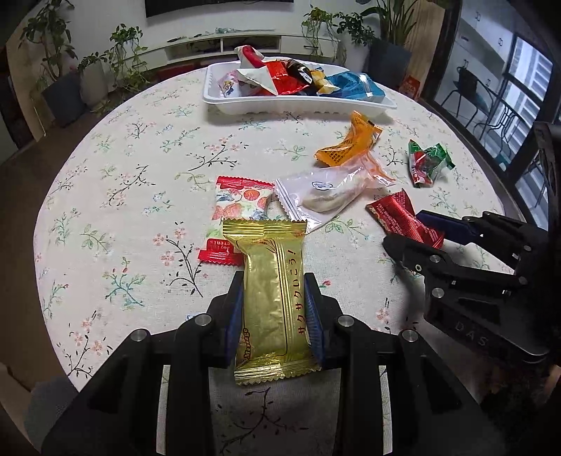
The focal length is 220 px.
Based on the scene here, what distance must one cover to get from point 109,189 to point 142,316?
150mm

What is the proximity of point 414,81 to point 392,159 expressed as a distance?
2418mm

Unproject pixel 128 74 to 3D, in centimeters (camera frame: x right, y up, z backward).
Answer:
(-135.1, 140.9, -130.5)

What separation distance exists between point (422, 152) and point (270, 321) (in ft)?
0.752

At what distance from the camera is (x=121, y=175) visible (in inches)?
7.86

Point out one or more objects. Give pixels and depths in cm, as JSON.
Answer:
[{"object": "gold packet", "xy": [272, 298], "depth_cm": 11.3}, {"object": "white tray", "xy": [302, 105], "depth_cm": 26.5}]

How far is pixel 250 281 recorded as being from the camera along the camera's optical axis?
0.117 metres

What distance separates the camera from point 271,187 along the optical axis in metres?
0.182

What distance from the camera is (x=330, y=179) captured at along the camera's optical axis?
0.181m

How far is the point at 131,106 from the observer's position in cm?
30.8

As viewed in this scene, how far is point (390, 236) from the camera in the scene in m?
0.144

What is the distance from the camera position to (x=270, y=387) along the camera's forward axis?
102mm

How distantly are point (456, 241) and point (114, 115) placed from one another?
0.532 metres

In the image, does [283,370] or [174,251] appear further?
[174,251]

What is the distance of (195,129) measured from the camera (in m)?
0.250

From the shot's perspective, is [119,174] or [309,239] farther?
[119,174]

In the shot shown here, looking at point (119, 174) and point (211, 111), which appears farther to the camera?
point (211, 111)

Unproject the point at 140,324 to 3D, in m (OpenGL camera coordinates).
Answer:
(-0.094, -0.070, -0.120)
